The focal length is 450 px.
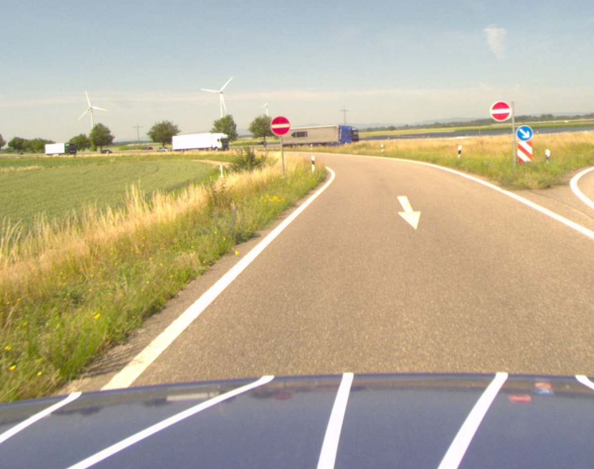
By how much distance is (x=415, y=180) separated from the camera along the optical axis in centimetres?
1825

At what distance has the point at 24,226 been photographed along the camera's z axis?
66.1 feet

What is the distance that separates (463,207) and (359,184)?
7.99m

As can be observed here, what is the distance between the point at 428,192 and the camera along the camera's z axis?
46.8 feet

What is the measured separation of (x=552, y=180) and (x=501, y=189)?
103 inches

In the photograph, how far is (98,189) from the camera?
32597mm

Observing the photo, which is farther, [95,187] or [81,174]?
[81,174]

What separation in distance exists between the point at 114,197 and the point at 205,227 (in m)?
19.3

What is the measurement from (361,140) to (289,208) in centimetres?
5895

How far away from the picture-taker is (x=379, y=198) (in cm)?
1342

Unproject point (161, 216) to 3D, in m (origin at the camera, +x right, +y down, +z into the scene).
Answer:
(-2.63, -0.41, 9.54)

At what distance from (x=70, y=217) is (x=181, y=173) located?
66.5ft

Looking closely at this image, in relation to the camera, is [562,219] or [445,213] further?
[445,213]

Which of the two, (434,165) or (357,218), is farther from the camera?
(434,165)

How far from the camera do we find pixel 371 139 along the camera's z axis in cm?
6796

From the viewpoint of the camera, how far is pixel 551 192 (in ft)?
39.4

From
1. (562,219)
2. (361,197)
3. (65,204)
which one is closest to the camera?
(562,219)

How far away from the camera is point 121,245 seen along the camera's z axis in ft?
24.4

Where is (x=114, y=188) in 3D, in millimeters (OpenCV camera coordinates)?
(-12379, -3374, 33135)

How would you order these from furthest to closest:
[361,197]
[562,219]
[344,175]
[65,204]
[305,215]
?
[65,204] > [344,175] > [361,197] > [305,215] > [562,219]

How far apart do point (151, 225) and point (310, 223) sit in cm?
321

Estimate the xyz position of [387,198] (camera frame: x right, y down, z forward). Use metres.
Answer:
(2.75, -1.05, 13.32)

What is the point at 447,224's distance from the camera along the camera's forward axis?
883 centimetres
